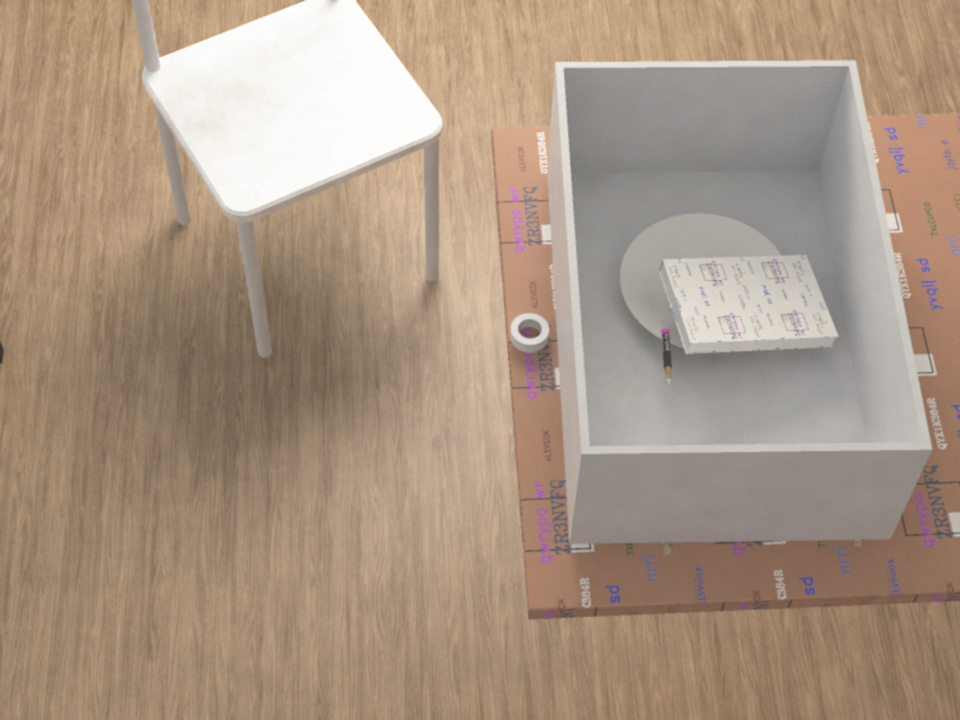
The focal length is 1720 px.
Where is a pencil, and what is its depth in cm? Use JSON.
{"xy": [666, 352], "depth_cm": 223.3}
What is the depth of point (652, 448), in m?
1.948
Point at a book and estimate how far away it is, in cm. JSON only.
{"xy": [746, 303], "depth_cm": 225.0}
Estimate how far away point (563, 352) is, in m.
2.189
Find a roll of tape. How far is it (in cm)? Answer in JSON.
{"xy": [529, 322], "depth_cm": 229.5}
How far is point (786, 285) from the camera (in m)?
2.283
